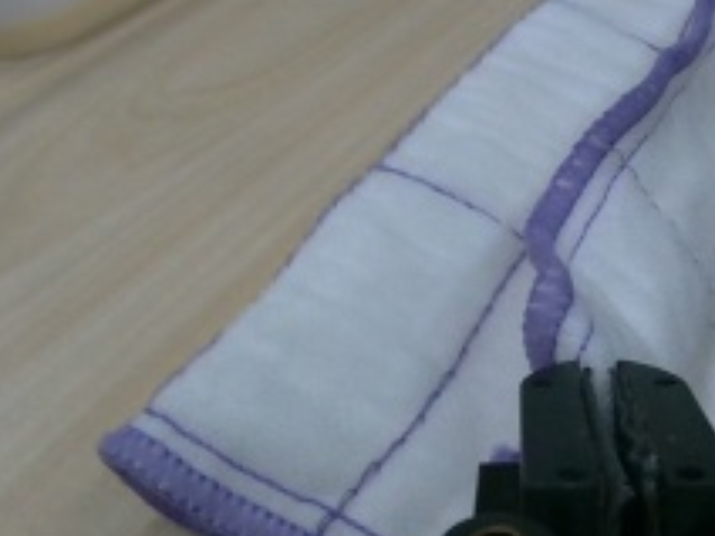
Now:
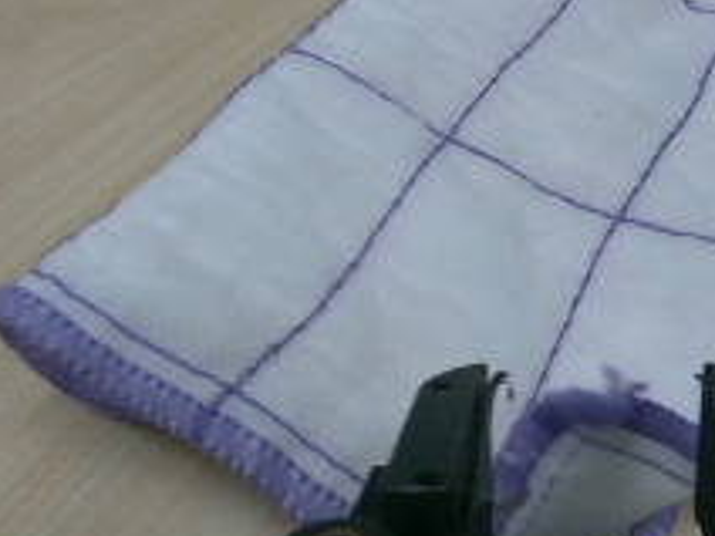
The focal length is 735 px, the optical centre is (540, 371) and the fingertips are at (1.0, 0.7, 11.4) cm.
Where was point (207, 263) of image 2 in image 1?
[307, 385]
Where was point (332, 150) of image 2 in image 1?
[424, 259]
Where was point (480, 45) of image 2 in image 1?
[557, 154]
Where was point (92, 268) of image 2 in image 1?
[199, 402]
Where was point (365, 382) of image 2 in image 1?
[465, 488]
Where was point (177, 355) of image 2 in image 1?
[281, 483]
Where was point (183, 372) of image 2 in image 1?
[289, 500]
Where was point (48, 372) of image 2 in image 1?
[161, 499]
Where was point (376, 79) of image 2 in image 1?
[460, 189]
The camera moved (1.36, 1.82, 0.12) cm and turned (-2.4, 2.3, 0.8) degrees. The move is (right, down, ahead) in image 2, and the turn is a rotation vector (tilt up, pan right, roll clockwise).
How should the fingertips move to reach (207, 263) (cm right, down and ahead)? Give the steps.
In image 1: (307, 385)
Lens distortion: small
Without the rotation = (307, 385) rotated by (2.4, -2.3, -0.8) degrees = (274, 358)
Shift in y = 358 - 263 = 95 px
Pixels from centre = 358 - 371 = -13 px
Depth = (focal length * move down - pixels from centre * move ahead) / shift = (735 * 1.82 - (-13) * 0.12) / 95 = (1337.7 - (-1.56)) / 95 = 1339.26 / 95 = 14.1 cm
Right of the camera = (x - centre x) * depth / focal length = (207 - 540) * 14.1 / 735 = -6.4 cm
Down from the camera = (y - centre y) * depth / focal length = (263 - 371) * 14.1 / 735 = -2.1 cm
Offset = (right, down, depth) - fingertips = (-6.4, -2.1, 14.1) - (1.0, 0.7, 11.4) = (-7.4, -2.8, 2.7) cm
Between the fingers? no
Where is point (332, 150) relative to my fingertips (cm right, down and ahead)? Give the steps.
In image 1: (424, 259)
Lens distortion: small
Without the rotation = (424, 259) rotated by (2.4, -2.3, -0.8) degrees = (391, 228)
Shift in y = 228 - 150 = 78 px
Pixels from centre = 228 - 371 = -143 px
Depth = (focal length * move down - pixels from centre * move ahead) / shift = (735 * 1.82 - (-143) * 0.12) / 78 = (1337.7 - (-17.16)) / 78 = 1354.86 / 78 = 17.4 cm
Right of the camera = (x - centre x) * depth / focal length = (332 - 540) * 17.4 / 735 = -4.9 cm
Down from the camera = (y - centre y) * depth / focal length = (150 - 371) * 17.4 / 735 = -5.2 cm
Offset = (right, down, depth) - fingertips = (-4.9, -5.2, 17.4) - (1.0, 0.7, 11.4) = (-5.9, -5.9, 6.0) cm
Between the fingers? no
